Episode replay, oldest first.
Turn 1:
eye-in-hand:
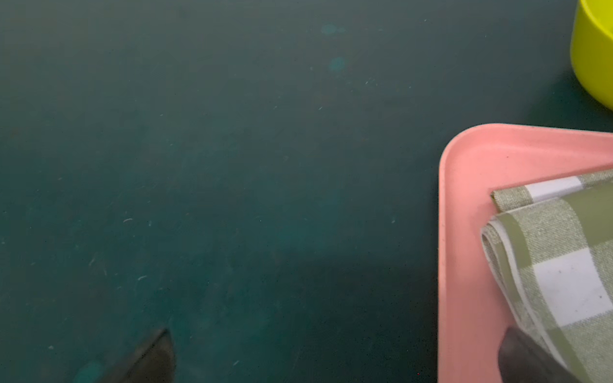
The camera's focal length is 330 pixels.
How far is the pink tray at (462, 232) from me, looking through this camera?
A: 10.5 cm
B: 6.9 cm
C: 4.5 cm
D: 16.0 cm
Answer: D
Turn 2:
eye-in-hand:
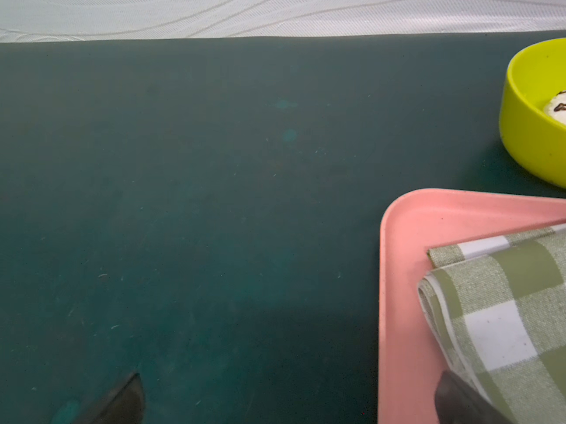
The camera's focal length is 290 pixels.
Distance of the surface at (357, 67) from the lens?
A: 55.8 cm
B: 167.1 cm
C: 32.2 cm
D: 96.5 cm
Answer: C
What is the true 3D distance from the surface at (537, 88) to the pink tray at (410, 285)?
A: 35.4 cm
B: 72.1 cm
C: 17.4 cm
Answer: C
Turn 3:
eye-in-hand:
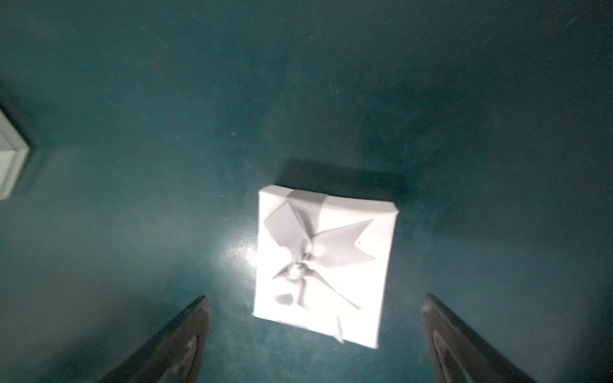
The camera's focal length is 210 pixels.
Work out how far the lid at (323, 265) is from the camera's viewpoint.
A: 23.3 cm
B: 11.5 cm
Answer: B
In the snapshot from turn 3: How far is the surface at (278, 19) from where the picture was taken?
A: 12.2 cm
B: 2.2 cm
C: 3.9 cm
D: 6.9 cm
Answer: A
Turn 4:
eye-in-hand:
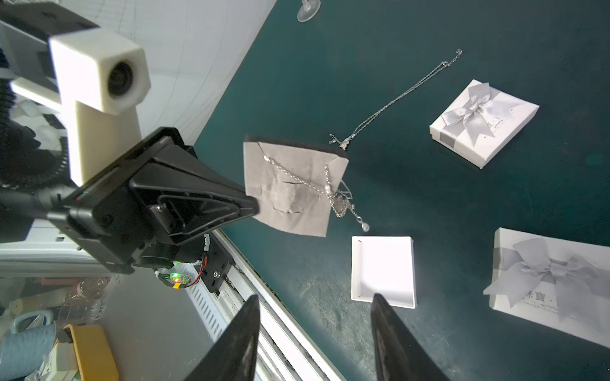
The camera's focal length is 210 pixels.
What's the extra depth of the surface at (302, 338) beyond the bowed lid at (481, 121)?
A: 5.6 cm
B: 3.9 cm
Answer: A
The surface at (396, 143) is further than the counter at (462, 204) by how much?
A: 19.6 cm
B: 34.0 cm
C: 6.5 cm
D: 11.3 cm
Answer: C
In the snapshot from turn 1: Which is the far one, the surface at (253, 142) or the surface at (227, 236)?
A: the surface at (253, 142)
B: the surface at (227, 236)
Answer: A
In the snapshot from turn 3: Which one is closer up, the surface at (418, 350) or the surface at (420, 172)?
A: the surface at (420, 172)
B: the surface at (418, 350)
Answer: A
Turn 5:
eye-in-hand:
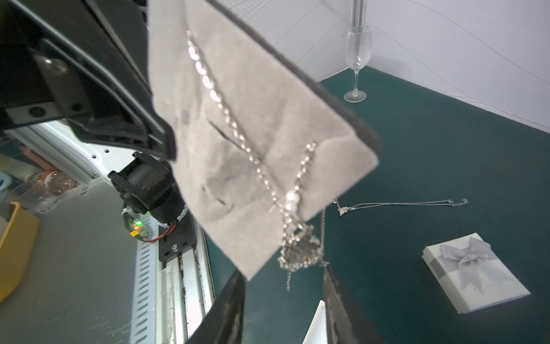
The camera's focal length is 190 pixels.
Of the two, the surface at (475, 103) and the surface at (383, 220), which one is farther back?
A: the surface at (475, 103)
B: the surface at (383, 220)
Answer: A
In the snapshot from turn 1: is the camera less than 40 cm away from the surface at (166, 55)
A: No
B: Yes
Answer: B
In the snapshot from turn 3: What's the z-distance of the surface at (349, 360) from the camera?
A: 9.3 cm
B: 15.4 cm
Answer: B
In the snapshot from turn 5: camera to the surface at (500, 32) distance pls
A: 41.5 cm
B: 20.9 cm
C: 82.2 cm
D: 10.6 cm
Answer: A
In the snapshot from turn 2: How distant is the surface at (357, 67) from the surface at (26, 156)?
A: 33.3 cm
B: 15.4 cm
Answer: A
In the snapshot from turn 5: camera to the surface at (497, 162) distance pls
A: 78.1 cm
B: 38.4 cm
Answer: B
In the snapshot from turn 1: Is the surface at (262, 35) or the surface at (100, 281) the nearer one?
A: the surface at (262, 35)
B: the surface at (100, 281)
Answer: B
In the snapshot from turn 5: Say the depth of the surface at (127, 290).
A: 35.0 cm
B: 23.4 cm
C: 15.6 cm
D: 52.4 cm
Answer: A
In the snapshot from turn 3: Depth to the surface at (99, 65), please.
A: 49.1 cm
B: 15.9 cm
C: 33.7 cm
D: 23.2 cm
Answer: B
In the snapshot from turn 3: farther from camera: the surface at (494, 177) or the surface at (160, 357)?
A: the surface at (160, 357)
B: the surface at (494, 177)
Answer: B
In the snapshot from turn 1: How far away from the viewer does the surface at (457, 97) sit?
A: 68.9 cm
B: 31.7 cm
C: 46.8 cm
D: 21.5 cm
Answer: D
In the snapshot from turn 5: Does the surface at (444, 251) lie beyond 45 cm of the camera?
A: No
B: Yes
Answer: A
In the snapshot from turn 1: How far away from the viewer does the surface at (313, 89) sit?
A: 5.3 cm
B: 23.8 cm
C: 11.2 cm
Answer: B
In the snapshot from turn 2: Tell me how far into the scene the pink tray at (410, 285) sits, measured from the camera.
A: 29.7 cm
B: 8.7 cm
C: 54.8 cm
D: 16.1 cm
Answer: D
